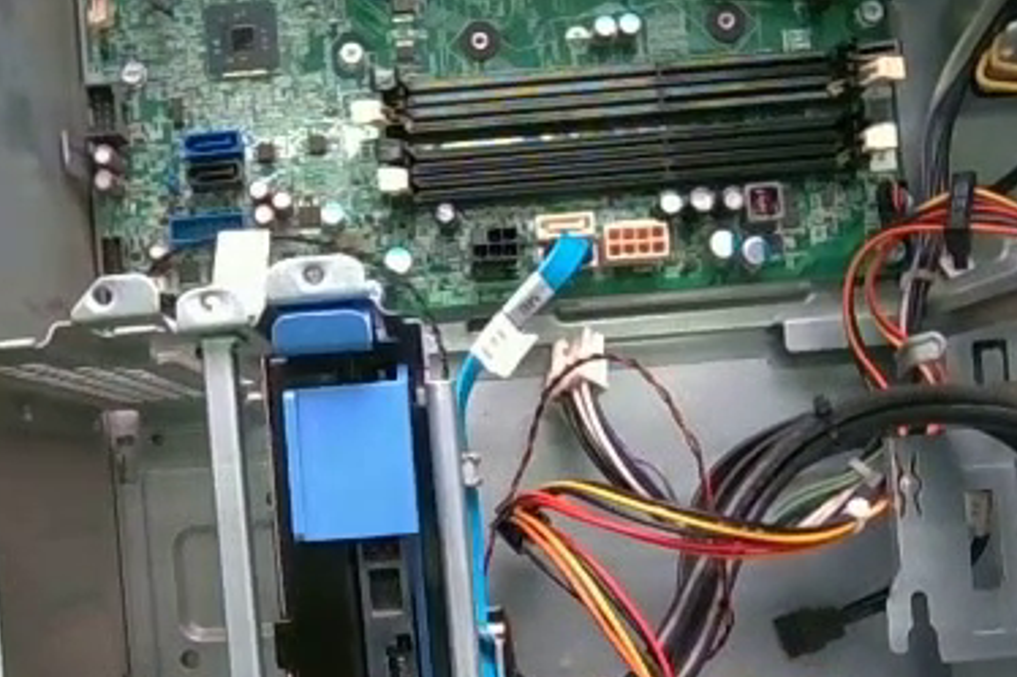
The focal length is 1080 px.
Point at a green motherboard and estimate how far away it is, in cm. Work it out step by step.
Location: (286, 17)
Edge pixels: (85, 54), (852, 54)
Span in pixels = 852 - 85 = 767 px
Physical span ≈ 23.1 cm
Distance from the camera = focal length × physical span / span in pixels = 1080 × 23.1 / 767 = 32.5 cm
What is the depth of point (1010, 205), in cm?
29.2
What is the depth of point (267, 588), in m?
0.19
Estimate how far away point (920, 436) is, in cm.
28.4
